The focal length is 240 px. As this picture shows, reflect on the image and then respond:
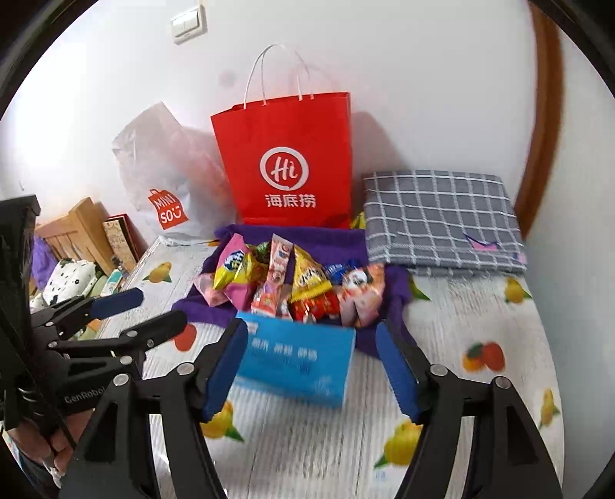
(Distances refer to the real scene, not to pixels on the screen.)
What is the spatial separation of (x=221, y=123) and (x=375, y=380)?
0.451 metres

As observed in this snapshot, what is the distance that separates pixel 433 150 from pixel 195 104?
0.548m

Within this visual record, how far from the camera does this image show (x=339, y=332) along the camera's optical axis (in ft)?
0.875

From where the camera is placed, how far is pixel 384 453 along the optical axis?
200 millimetres

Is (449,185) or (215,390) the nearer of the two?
(215,390)

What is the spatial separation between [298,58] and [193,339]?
547mm

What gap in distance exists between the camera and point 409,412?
0.064 m

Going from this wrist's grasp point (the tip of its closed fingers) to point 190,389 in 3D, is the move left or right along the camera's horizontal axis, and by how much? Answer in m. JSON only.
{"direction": "left", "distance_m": 0.042}

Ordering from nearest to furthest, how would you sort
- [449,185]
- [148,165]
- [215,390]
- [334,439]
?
[215,390], [334,439], [148,165], [449,185]

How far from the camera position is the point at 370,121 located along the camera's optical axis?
0.412 meters

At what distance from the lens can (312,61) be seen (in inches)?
13.31

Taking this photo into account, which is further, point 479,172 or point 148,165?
point 479,172

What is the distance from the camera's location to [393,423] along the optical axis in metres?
0.226

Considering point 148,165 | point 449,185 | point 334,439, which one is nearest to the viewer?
point 334,439

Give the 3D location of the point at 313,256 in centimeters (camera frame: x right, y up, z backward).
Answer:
(0.2, 0.9, -43.7)

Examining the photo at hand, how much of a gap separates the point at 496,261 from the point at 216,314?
482mm

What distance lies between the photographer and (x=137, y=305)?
17.3cm

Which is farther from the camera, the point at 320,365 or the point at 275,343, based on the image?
the point at 275,343

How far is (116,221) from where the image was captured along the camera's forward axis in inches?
25.47

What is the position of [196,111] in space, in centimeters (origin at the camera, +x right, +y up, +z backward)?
(-26.8, 34.9, -42.1)

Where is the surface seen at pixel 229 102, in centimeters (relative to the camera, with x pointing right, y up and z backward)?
(-18.1, 34.6, -40.8)

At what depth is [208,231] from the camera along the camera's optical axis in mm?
475

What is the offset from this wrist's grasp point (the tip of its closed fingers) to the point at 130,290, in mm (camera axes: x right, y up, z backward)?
(-166, 10, -39)

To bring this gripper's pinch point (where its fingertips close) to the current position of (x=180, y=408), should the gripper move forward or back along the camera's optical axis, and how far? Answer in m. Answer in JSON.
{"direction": "back", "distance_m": 0.077}

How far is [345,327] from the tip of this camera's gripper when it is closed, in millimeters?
194

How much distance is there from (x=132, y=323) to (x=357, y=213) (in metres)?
0.510

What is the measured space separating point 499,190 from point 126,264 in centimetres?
121.8
